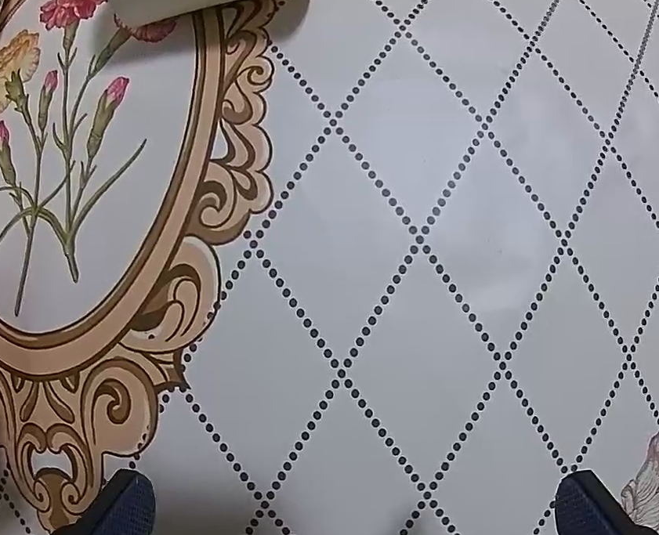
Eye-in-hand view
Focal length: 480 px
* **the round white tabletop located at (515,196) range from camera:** 20.5 centimeters
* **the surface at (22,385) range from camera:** 18.8 centimeters
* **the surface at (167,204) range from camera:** 20.1 centimeters
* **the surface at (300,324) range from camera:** 19.4 centimeters
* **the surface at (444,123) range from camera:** 20.9 centimeters
